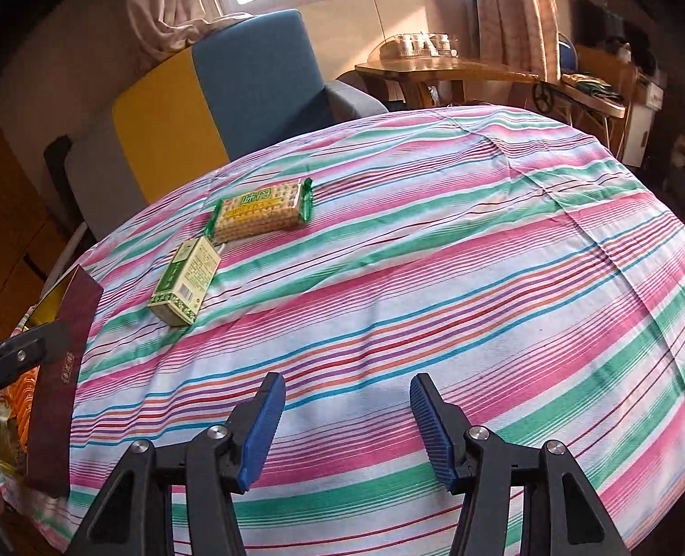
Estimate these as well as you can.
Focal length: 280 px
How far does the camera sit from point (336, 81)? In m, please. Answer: 0.769 meters
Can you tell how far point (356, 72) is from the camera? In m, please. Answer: 0.936 meters
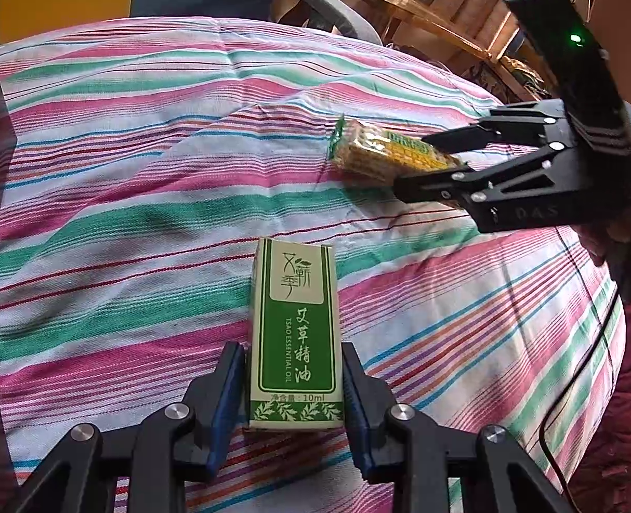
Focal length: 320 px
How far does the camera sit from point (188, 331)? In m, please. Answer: 0.118 meters
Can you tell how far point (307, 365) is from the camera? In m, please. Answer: 0.103 meters
